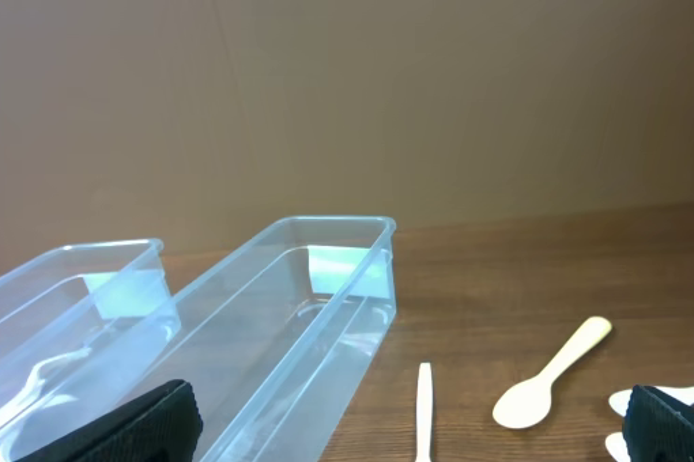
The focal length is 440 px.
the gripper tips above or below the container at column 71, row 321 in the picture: Below.
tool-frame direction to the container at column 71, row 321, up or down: Down.
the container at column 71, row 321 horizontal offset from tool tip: Left 27.5 centimeters.
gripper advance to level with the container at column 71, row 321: 22.0 centimeters.
